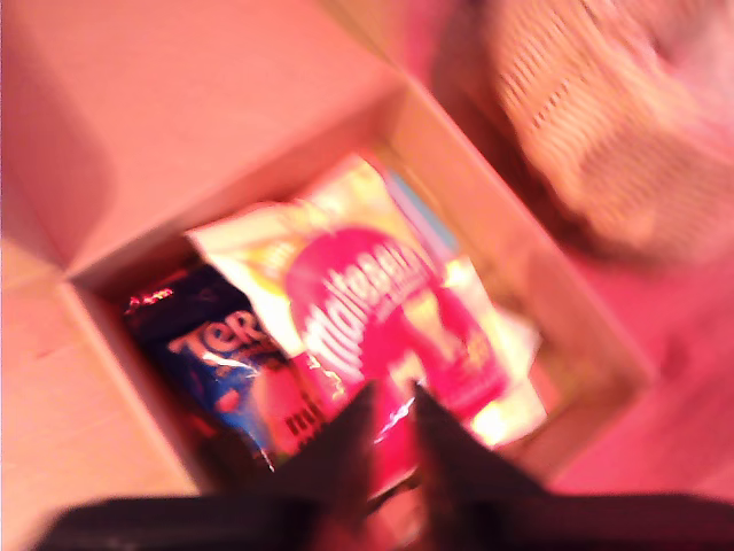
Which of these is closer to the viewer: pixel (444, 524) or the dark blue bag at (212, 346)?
pixel (444, 524)

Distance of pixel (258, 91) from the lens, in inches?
10.3 in

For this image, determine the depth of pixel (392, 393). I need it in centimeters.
24.2 cm

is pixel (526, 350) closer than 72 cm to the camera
yes

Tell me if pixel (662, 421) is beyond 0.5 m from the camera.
no

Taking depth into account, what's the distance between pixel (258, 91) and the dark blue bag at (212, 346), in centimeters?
12.9 cm

